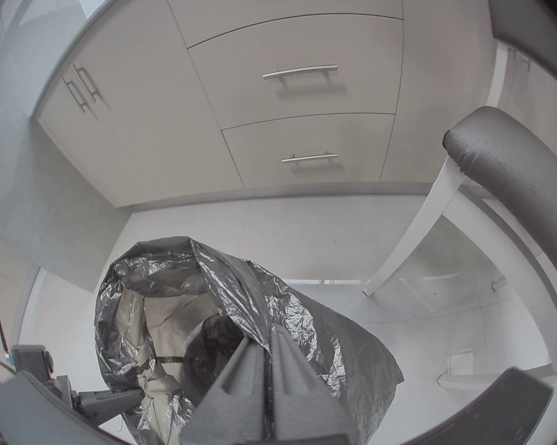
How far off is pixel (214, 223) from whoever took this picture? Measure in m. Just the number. 0.695
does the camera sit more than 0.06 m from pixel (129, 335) Yes
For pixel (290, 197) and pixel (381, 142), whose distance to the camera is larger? pixel (290, 197)
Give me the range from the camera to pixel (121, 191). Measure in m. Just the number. 0.642
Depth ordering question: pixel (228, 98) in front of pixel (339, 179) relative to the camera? Yes
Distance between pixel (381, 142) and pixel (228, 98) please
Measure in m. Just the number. 0.410
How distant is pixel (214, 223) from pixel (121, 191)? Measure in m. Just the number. 0.494
